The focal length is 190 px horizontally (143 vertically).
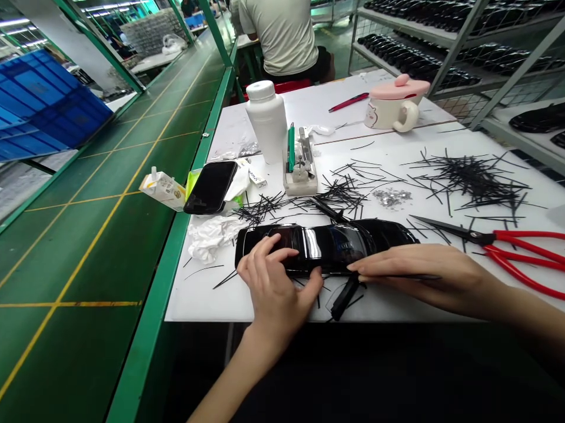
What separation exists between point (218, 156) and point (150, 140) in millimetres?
410

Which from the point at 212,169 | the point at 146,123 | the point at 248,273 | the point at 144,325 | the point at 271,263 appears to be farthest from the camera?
the point at 146,123

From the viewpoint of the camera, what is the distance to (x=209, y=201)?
1.428 ft

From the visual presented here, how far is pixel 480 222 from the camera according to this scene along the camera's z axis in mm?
289

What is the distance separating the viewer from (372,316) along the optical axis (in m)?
0.23

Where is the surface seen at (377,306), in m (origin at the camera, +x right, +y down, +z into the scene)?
(0.114, 0.152, 0.240)

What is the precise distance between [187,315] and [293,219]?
0.26 metres

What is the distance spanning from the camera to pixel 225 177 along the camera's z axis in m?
0.42

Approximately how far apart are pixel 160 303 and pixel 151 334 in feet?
0.17

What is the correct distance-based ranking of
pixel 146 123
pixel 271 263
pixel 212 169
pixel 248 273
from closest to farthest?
1. pixel 271 263
2. pixel 248 273
3. pixel 212 169
4. pixel 146 123

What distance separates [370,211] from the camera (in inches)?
12.63

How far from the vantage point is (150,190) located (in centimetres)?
31.8

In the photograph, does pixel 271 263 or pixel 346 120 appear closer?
pixel 271 263

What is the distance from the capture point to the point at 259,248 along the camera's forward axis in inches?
8.98

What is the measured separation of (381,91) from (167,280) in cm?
64.4

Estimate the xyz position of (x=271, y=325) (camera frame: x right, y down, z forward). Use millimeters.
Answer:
(-12, 161, 200)

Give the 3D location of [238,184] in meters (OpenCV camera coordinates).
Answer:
(-0.085, -0.069, 0.352)

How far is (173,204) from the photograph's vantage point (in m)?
0.37

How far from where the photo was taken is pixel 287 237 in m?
0.26

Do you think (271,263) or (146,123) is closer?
(271,263)

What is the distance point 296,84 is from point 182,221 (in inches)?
63.43

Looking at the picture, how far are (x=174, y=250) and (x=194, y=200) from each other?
0.501ft
